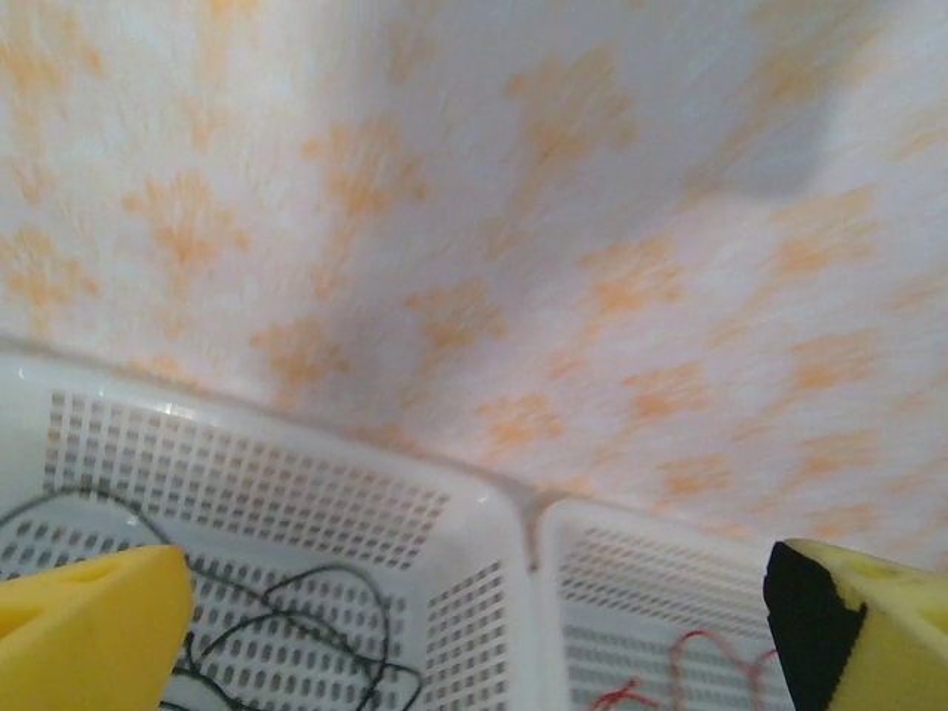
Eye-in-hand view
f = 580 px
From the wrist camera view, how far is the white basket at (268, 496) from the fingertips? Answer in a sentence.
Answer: The white basket at (268, 496) lies roughly 341 millimetres from the fingertips.
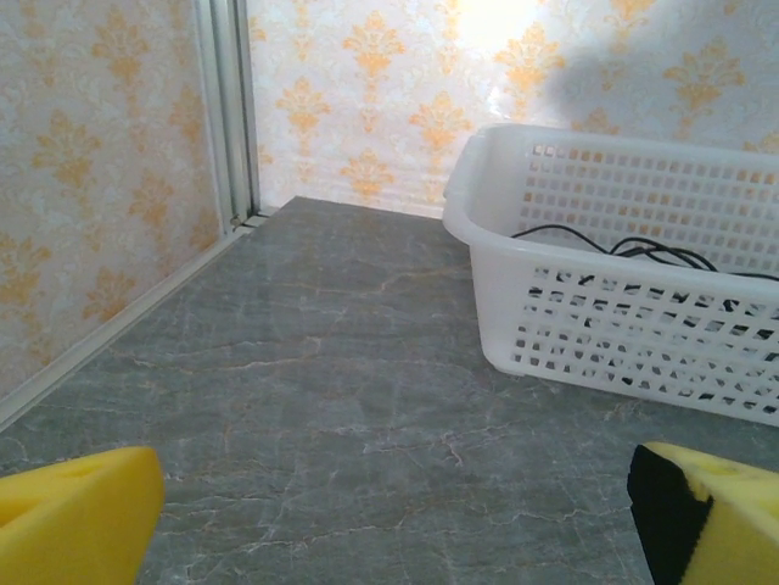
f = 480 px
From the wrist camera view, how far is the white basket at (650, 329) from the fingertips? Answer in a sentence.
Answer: The white basket at (650, 329) lies roughly 211 millimetres from the fingertips.
